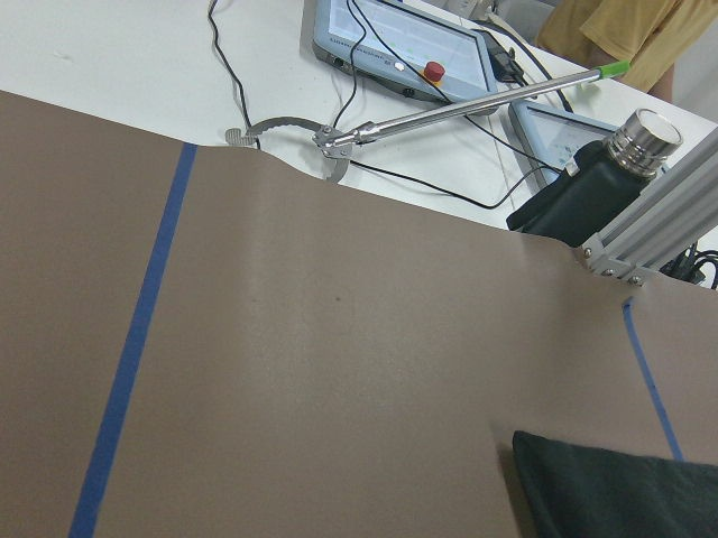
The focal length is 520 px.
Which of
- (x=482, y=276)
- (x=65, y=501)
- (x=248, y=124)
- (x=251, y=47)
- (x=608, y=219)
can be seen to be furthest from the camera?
(x=251, y=47)

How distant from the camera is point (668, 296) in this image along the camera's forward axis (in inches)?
20.36

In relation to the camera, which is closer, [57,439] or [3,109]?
[57,439]

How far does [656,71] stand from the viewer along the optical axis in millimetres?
1358

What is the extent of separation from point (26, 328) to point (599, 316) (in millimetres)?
430

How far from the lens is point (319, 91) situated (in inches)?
27.18

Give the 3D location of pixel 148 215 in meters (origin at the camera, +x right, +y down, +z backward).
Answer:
(-0.140, -0.037, -0.346)

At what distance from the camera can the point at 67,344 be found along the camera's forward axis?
0.918ft

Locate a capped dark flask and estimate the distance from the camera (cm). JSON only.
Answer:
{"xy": [589, 191], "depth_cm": 47.7}

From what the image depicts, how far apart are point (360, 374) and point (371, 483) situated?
67 millimetres

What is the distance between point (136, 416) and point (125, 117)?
37.7 cm

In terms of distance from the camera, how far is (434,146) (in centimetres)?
71.5

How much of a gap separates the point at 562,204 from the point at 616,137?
7.4cm

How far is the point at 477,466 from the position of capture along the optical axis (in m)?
0.329

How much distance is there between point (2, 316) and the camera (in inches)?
10.84

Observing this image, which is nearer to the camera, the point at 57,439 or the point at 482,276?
the point at 57,439

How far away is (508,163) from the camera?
759mm

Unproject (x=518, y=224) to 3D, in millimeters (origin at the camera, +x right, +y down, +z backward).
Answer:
(165, -49, -542)
